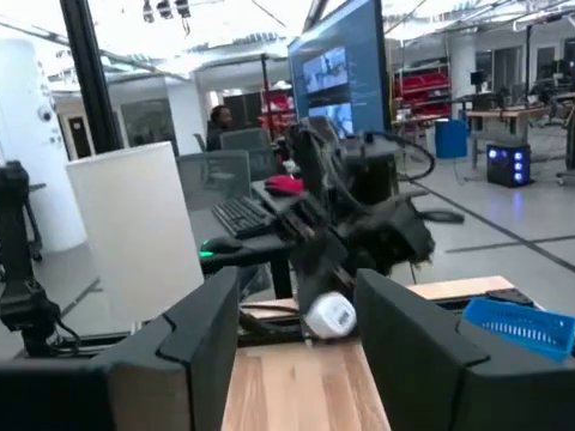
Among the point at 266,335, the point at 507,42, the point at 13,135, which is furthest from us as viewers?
the point at 507,42

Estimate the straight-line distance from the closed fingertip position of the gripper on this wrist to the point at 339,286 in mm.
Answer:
302

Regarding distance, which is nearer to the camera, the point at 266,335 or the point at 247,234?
the point at 266,335

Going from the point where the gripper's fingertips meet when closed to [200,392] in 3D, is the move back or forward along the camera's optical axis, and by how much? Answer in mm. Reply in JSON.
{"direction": "back", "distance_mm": 46}

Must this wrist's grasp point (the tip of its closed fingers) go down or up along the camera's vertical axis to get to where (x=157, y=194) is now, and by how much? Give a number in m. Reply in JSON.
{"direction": "up", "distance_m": 0.049}

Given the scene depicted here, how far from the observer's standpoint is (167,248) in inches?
22.20

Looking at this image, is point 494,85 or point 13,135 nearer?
point 13,135

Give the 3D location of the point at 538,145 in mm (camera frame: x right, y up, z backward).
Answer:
(3298, 924, -5354)

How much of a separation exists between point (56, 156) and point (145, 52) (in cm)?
182.8

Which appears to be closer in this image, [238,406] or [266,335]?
[238,406]

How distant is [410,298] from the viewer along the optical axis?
0.284 feet

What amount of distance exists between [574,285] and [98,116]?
114.75 inches

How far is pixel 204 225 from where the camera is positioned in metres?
1.396

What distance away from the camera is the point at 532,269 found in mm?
2812

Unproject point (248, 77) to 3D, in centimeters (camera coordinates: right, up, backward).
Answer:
(-53.9, 188.4, -530.2)

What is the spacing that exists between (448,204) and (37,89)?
458.4 cm

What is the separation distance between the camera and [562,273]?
2.704m

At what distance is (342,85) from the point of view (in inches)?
45.56

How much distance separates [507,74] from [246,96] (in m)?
3.493

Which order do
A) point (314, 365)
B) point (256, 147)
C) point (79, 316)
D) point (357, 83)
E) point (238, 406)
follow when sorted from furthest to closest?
point (256, 147)
point (79, 316)
point (357, 83)
point (314, 365)
point (238, 406)

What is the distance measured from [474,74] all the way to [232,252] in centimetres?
527.4

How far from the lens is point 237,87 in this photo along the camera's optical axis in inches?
208.96

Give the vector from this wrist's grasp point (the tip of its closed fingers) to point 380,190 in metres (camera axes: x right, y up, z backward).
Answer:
(0.099, 0.047, -0.333)

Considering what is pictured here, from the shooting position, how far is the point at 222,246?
3.696ft

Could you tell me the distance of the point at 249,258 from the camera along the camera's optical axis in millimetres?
1132

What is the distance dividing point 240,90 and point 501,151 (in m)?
3.398

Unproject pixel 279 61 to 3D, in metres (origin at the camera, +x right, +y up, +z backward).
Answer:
(-0.115, 2.079, -5.284)
